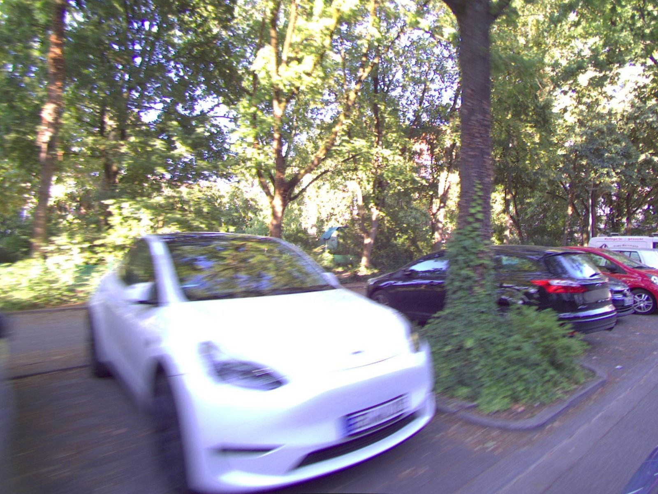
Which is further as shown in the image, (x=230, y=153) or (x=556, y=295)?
(x=230, y=153)

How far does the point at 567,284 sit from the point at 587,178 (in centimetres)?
2509

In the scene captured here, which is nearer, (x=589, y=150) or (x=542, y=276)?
(x=542, y=276)

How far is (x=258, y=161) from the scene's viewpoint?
12872mm

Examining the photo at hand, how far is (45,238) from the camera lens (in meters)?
11.0

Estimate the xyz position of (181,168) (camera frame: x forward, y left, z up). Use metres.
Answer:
(14.28, 5.09, 2.63)

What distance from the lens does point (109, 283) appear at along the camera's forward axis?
459 cm

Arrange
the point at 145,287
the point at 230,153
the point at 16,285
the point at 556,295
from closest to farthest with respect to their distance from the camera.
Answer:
1. the point at 145,287
2. the point at 556,295
3. the point at 16,285
4. the point at 230,153

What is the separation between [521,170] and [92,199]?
1878 cm

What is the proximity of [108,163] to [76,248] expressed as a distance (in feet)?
15.2

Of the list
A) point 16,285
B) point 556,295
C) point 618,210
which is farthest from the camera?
point 618,210

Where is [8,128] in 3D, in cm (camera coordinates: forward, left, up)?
(1273, 971, 347)

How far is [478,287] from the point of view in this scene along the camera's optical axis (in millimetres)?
4524

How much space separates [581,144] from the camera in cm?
2200

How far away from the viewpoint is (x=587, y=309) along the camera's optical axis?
5.28 metres

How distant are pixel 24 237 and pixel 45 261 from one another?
164 centimetres

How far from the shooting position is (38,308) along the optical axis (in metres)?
9.10

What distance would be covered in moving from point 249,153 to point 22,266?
6.49 m

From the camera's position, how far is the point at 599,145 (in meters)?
22.6

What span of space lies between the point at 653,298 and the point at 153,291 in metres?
10.1

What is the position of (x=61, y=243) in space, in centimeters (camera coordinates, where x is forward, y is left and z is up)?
(1093, 699, 9)

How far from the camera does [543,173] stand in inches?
810

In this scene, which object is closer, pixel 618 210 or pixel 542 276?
pixel 542 276
